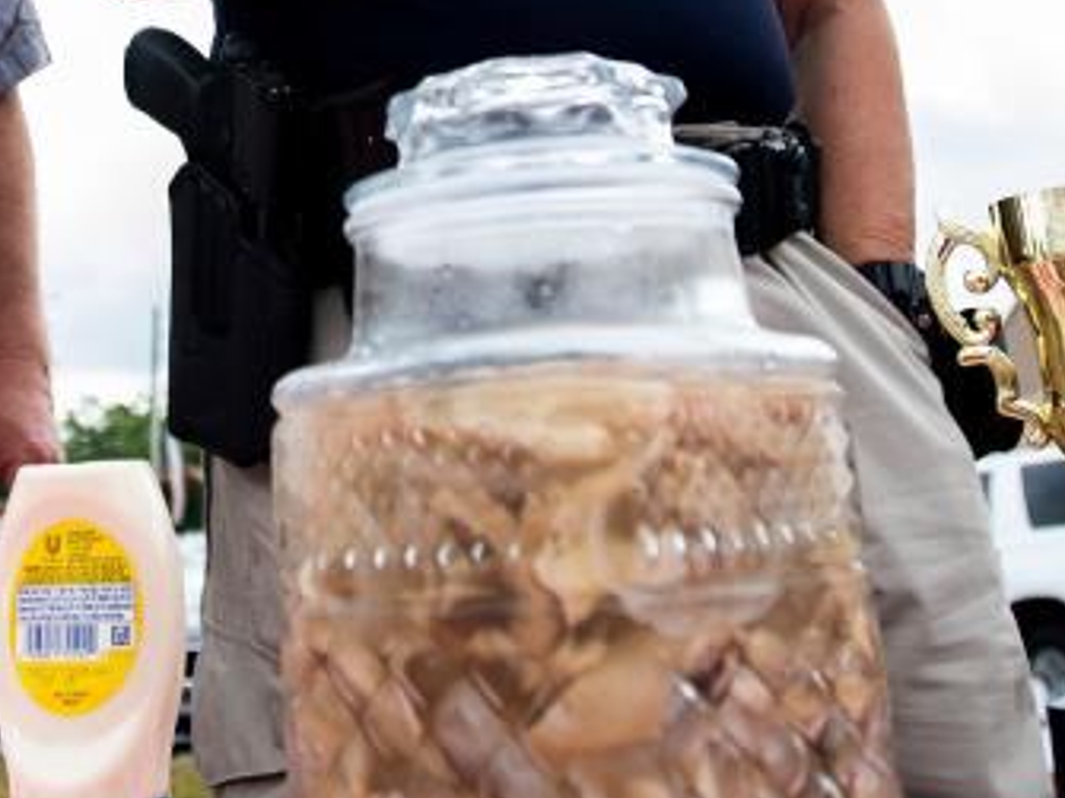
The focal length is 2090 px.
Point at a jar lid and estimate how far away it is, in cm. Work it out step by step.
Pixel: (535, 138)
Edge pixels: (351, 192), (723, 157)
Size in the image = sqrt((723 - 351)^2 + (192 - 157)^2) = 374 px
Physical size ≈ 11.6 cm
Depth = focal length * physical size / size in the image = 2090 * 11.6 / 374 = 64.8 cm
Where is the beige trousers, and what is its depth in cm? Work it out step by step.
Pixel: (898, 551)
Edge pixels: (205, 627), (993, 545)
Size in the image = sqrt((993 - 205)^2 + (627 - 545)^2) = 792 px
Physical size ≈ 42.6 cm
Depth = focal length * physical size / size in the image = 2090 * 42.6 / 792 = 112.4 cm
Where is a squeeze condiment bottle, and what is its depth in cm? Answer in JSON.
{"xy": [87, 691], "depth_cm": 77.3}
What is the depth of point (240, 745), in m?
1.07
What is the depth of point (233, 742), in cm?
107.5
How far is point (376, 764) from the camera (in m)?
0.58
